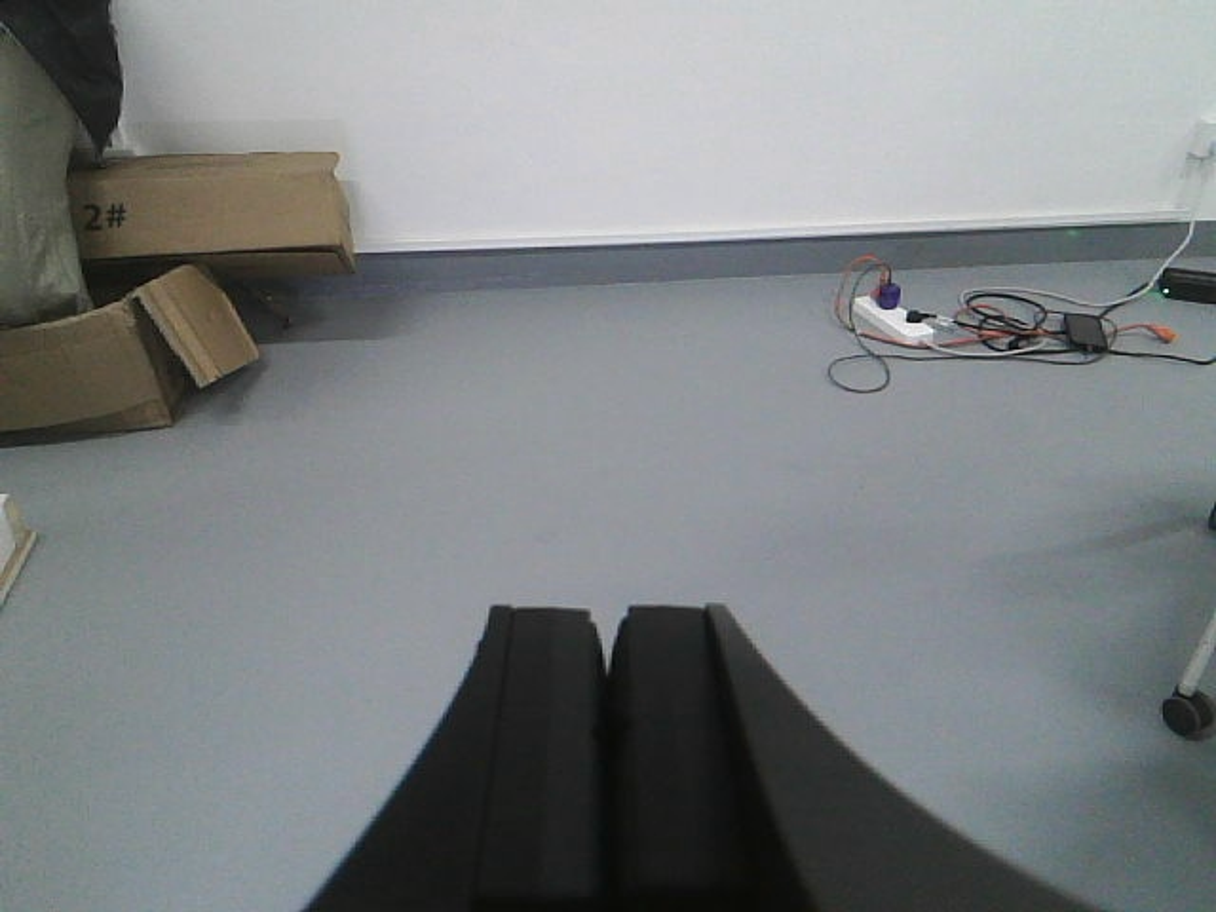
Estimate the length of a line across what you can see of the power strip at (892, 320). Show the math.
Real size ≈ 19.7 cm
Edges: (854, 305), (931, 336)
Size in pixels = sqrt((931 - 854)^2 + (336 - 305)^2) = 83 px
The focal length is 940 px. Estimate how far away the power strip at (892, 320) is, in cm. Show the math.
Distance from the camera = focal length * real size / size in pixels = 940 * 19.7 / 83 = 223.1 cm
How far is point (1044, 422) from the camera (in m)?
1.886
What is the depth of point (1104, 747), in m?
1.232
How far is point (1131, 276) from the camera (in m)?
2.481
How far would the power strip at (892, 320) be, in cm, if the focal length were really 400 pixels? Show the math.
Distance from the camera = focal length * real size / size in pixels = 400 * 19.7 / 83 = 94.9 cm
